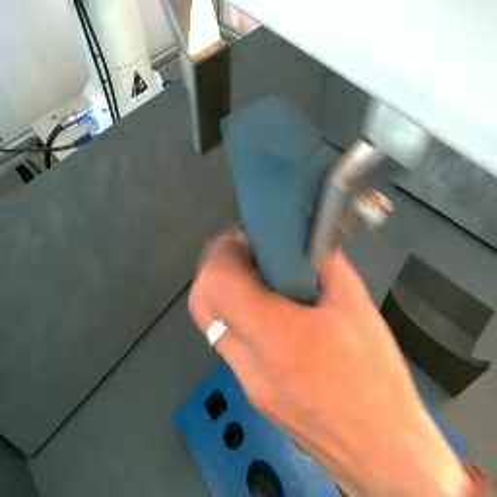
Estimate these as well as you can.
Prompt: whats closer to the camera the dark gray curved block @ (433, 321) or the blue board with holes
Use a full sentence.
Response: Between the dark gray curved block @ (433, 321) and the blue board with holes, the one closer to the camera is the blue board with holes.

